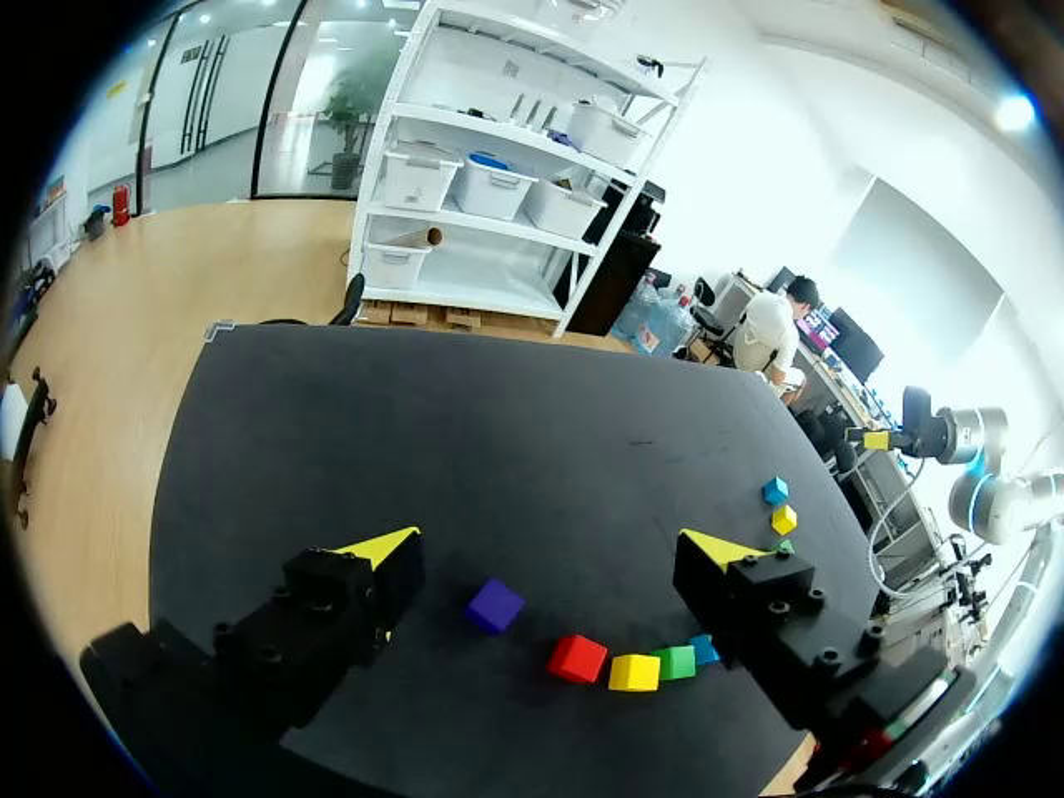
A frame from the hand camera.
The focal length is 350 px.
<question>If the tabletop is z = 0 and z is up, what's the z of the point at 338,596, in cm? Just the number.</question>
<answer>18.7</answer>
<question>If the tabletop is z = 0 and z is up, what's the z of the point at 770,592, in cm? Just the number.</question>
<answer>22.6</answer>
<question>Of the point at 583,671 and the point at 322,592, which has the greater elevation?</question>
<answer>point at 322,592</answer>
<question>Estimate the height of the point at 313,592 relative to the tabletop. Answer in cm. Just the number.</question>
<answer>18.4</answer>
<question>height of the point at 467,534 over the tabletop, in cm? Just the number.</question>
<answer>0.0</answer>
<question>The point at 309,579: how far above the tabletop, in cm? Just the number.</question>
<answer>18.6</answer>
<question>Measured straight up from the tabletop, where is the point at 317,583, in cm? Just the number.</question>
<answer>18.6</answer>
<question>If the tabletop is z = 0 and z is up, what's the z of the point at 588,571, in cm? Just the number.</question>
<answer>0.0</answer>
